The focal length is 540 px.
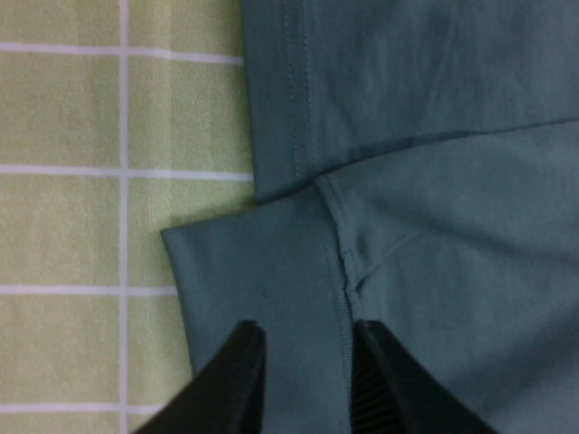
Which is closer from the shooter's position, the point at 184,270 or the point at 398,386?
the point at 398,386

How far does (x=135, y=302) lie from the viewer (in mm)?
185

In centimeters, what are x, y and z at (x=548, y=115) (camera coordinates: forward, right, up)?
(20.0, 9.5, 3.7)

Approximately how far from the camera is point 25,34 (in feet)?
0.59

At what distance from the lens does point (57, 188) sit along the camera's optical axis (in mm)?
182

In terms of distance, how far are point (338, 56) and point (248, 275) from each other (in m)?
0.08

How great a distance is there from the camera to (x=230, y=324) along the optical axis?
18.9 centimetres

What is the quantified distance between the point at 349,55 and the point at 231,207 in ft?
0.22

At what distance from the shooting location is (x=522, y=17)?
0.651ft

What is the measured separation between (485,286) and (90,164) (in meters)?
0.14

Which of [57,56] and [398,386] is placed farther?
[57,56]

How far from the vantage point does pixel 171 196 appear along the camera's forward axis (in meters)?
0.19

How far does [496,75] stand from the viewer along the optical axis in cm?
19.8

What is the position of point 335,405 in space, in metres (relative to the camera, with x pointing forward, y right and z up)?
(0.193, 0.016, -0.067)

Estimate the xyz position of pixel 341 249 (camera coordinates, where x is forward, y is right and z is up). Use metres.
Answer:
(0.192, 0.018, -0.011)

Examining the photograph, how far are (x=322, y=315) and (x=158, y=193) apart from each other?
2.78 inches

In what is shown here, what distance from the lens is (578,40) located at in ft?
0.66

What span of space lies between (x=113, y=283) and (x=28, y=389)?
45 millimetres

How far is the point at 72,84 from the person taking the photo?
18.2 cm

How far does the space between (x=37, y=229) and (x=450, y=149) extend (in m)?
0.14
